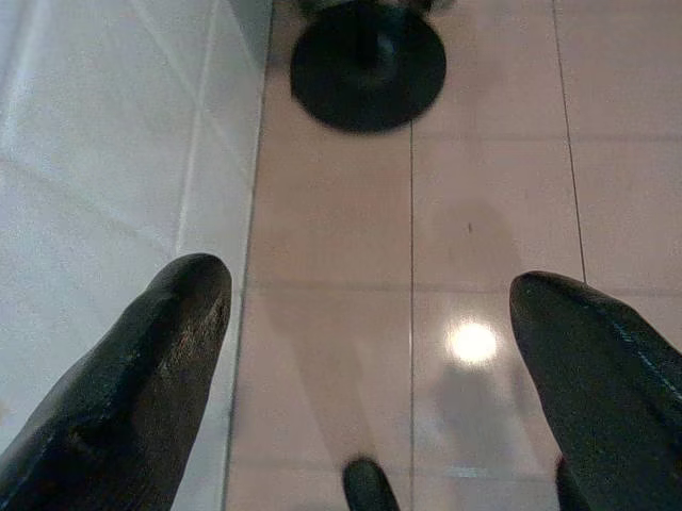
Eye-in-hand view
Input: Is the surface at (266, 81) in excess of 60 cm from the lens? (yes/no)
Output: Yes
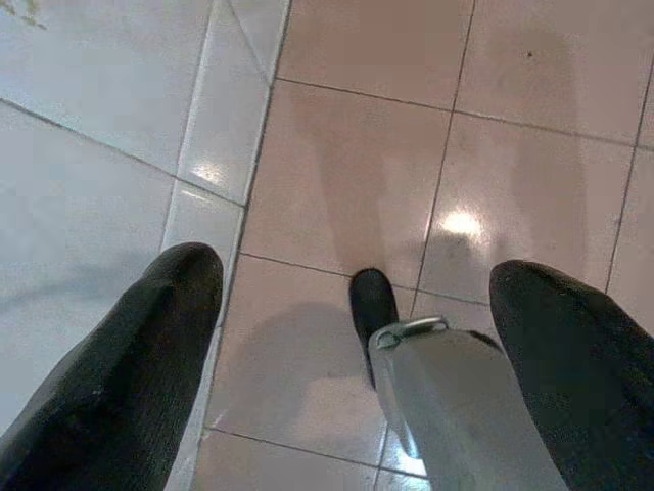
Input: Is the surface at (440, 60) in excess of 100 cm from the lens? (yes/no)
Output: No
